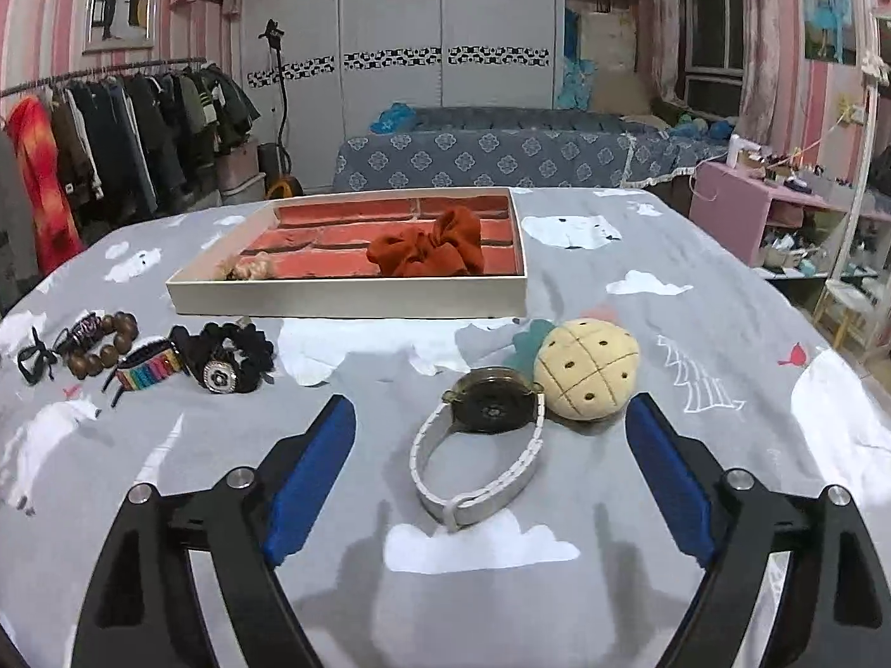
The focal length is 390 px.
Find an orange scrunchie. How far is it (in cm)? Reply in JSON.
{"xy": [446, 252], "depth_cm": 30.1}
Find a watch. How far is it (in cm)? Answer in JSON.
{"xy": [492, 401], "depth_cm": 18.4}
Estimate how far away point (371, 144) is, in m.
1.46
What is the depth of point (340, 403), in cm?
10.4
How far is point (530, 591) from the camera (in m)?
0.12
